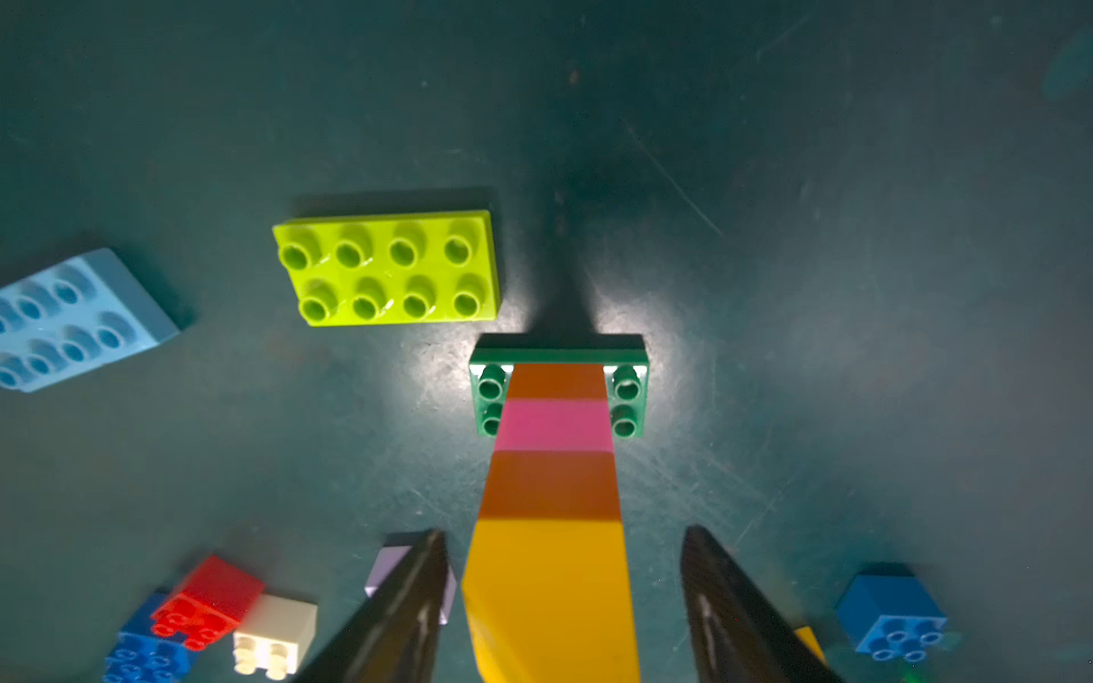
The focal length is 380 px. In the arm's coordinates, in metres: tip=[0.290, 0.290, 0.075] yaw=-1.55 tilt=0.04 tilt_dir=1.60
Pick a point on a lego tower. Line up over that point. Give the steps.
Lego tower: pixel (550, 473)
Where the gripper would land: (563, 396)
Gap right in the picture ≈ -0.002 m
Gap up in the picture ≈ 0.021 m (as if seen from straight overhead; perspective puts the point's pixel below the landing spot)
Picture right, in the arm's axes = (cos(yaw), sin(yaw)) = (cos(-1.55), sin(-1.55)) = (0.021, -1.000)
Picture up, in the arm's axes = (-sin(yaw), cos(yaw)) = (1.000, 0.021)
Move = gap right × picture right + gap up × picture up = -0.002 × (0.021, -1.000) + 0.021 × (1.000, 0.021) = (0.021, 0.002) m
Target = tip + move = (0.290, 0.290) + (0.021, 0.002) = (0.311, 0.292) m
Length of the move = √(0.021² + 0.002²) = 0.021 m
Lined up before moving (within 0.02 m)? 0.021 ≥ 0.02, so no
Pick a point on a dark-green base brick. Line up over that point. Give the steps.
Dark-green base brick: pixel (490, 385)
Where the gripper would land: (563, 396)
Gap right in the picture ≈ -0.026 m
Gap up in the picture ≈ 0.011 m
Picture right, in the arm's axes = (cos(yaw), sin(yaw)) = (cos(-1.55), sin(-1.55)) = (0.021, -1.000)
Picture up, in the arm's axes = (-sin(yaw), cos(yaw)) = (1.000, 0.021)
Move = gap right × picture right + gap up × picture up = -0.026 × (0.021, -1.000) + 0.011 × (1.000, 0.021) = (0.010, 0.026) m
Target = tip + move = (0.290, 0.290) + (0.010, 0.026) = (0.300, 0.316) m
Length of the move = √(0.010² + 0.026²) = 0.028 m
Lined up before moving (within 0.02 m)? 0.028 ≥ 0.02, so no
